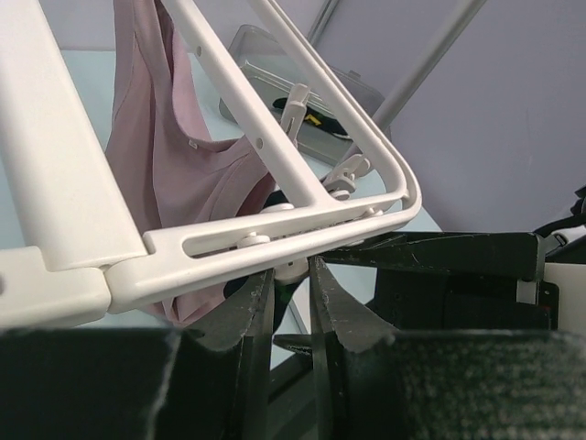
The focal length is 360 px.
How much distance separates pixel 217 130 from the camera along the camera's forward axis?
29.33 inches

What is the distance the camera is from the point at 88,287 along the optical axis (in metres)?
0.087

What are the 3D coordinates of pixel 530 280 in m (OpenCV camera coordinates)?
(0.118, 0.030, 0.181)

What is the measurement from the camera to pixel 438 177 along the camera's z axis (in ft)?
3.006

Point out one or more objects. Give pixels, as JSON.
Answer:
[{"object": "white clip", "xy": [289, 266]}]

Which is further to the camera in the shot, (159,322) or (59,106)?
(159,322)

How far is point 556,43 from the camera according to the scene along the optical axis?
67.9 cm

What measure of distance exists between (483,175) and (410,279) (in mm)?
733

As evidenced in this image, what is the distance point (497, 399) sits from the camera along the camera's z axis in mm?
32

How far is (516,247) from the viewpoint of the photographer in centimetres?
18.4

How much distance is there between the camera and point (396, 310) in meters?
0.221

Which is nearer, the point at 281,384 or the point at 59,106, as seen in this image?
the point at 59,106

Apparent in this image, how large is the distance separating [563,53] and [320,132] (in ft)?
1.644

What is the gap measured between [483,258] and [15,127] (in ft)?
0.677

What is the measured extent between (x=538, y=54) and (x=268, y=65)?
60.0cm

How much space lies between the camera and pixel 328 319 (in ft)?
0.279

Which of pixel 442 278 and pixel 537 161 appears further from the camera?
pixel 537 161

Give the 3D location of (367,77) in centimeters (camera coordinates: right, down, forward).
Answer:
(19.3, -38.7, 98.2)
